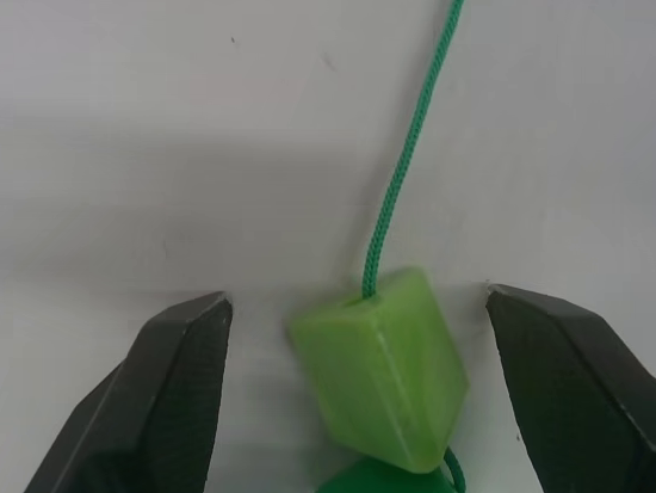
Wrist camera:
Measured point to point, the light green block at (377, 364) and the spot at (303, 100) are 56 mm apart.
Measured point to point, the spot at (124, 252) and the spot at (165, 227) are 10 mm apart.
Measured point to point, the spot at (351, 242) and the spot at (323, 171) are 16 mm apart.
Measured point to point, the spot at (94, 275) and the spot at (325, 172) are 53 mm apart.
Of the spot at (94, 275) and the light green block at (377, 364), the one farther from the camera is the spot at (94, 275).
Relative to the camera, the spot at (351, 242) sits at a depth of 100 mm.
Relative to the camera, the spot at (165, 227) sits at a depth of 99 mm.
